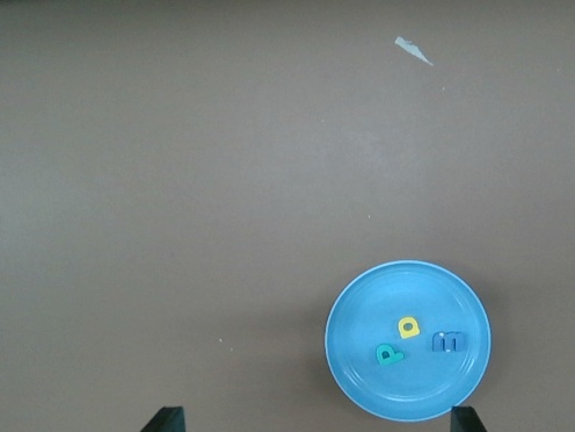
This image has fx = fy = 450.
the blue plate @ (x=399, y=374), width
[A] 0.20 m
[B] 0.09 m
[A]
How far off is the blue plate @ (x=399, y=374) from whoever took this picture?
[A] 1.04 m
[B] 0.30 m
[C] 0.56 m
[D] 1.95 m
[C]
